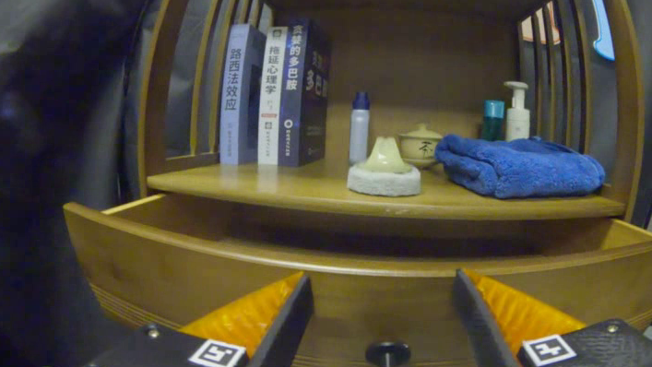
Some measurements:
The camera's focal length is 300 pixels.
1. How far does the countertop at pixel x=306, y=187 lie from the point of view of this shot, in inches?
12.4 in
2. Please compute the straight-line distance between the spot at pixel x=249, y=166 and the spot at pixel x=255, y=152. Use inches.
2.3 in
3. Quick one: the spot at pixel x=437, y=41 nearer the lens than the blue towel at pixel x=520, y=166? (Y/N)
N
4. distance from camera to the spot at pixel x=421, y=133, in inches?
18.3 in
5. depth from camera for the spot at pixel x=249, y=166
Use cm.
43.6 cm
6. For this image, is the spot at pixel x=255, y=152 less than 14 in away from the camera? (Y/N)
N
